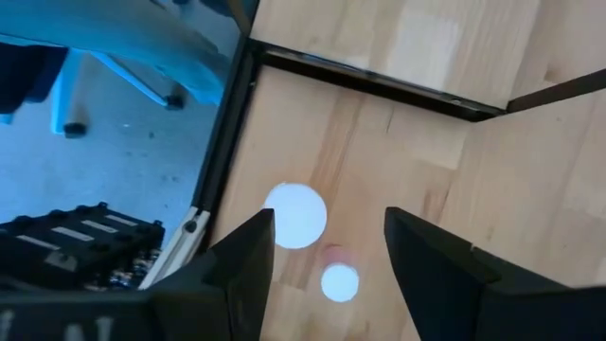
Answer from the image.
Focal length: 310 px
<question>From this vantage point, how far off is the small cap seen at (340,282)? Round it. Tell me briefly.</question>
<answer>Depth: 0.22 m.</answer>
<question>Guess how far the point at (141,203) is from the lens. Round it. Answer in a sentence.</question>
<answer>Its depth is about 1.13 m.</answer>
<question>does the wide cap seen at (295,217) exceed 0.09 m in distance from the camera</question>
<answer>yes</answer>
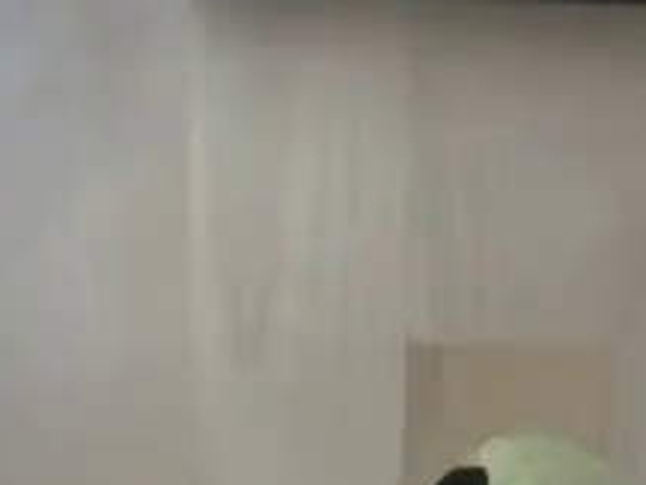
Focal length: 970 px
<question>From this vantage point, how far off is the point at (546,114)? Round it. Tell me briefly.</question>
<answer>Depth: 0.21 m.</answer>
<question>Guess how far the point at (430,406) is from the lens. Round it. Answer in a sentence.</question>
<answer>Its depth is about 0.22 m.</answer>
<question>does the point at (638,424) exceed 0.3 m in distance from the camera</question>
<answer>no</answer>
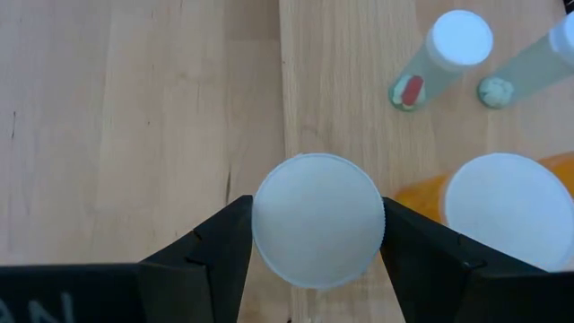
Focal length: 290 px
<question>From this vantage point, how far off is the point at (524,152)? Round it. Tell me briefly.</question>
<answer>Depth: 0.18 m.</answer>
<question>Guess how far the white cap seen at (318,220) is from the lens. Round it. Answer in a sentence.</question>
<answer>Its depth is about 0.10 m.</answer>
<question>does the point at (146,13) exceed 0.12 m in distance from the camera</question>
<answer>yes</answer>
